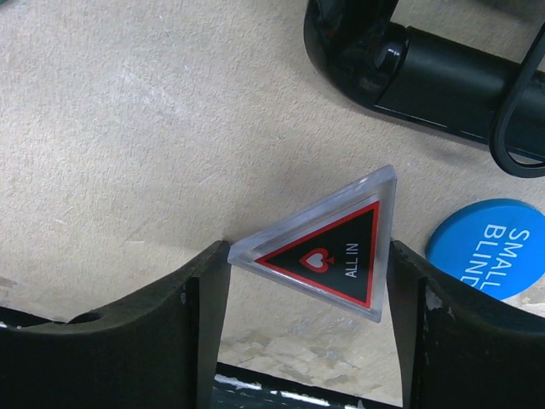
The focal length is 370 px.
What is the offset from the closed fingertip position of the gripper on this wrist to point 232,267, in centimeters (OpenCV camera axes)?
(-3.1, 0.9, 1.2)

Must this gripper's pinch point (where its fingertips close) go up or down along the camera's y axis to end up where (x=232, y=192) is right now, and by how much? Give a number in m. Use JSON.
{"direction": "up", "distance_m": 0.022}

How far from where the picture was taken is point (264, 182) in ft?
0.451

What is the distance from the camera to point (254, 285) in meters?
0.165

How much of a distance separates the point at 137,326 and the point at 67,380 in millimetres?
15

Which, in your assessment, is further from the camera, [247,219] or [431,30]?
[247,219]

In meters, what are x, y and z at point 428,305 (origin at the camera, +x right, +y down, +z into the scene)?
(0.040, 0.026, 0.090)

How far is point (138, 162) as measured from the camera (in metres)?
0.139

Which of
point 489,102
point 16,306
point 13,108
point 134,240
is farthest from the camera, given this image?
point 16,306

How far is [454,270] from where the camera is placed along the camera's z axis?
14.4 centimetres

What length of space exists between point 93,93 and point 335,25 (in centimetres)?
8.4

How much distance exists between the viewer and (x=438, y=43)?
0.289ft

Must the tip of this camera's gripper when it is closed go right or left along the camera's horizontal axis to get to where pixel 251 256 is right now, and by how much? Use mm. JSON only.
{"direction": "left", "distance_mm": 23}

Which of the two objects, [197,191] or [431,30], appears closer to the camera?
[431,30]

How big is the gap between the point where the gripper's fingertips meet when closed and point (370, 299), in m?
0.036

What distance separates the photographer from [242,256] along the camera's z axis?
0.151 meters

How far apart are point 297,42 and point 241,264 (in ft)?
0.285

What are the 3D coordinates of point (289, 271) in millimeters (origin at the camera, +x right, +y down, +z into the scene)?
(7, 27, 149)

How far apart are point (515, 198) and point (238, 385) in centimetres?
16.5

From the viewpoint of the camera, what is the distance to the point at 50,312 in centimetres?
18.6

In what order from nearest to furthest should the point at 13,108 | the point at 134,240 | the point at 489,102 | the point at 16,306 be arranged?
1. the point at 489,102
2. the point at 13,108
3. the point at 134,240
4. the point at 16,306

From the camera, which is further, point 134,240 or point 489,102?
point 134,240

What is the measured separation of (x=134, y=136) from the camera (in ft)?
0.438

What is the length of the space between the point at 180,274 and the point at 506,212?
0.378ft

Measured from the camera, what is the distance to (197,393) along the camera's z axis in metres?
0.104

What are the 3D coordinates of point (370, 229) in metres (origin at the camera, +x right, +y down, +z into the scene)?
(0.037, 0.010, 0.137)

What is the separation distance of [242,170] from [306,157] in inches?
0.93
